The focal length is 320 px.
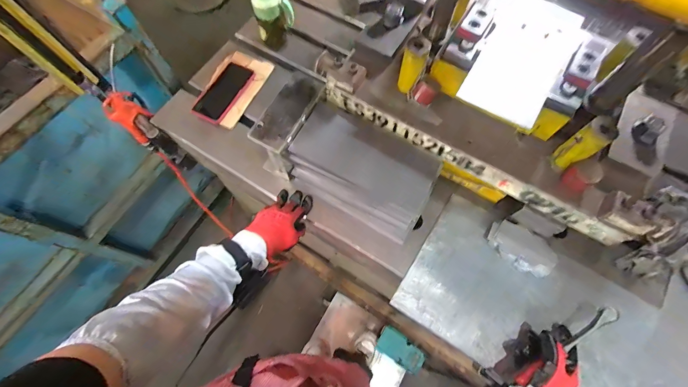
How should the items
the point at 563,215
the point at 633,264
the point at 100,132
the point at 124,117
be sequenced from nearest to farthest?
the point at 563,215 < the point at 633,264 < the point at 124,117 < the point at 100,132

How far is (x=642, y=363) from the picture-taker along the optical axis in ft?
1.84

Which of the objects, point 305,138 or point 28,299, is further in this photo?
point 28,299

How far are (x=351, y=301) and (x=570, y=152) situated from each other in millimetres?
1071

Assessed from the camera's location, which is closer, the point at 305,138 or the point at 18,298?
the point at 305,138

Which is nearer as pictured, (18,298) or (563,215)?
(563,215)

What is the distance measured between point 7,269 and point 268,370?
93.3cm

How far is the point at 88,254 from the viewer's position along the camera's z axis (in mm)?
1069

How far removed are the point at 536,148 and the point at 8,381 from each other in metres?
0.71

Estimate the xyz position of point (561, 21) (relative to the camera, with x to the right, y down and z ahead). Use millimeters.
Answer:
(381, -301, 558)

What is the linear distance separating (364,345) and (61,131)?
3.899 ft

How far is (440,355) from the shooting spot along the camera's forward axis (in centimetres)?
129.1

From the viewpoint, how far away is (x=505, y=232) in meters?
0.62

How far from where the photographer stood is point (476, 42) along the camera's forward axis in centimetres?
53.1

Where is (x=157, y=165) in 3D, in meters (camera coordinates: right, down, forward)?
(-0.690, -0.102, 1.180)

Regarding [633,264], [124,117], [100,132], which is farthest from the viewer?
[100,132]

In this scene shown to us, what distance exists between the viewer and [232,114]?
0.74 m

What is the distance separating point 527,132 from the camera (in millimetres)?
567

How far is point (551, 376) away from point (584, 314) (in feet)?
0.59

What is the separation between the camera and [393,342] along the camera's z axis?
123.4 cm

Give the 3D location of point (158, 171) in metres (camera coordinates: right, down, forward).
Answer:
(-0.690, -0.081, 1.190)

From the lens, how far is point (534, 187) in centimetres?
53.4

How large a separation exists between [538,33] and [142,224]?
1.54 meters
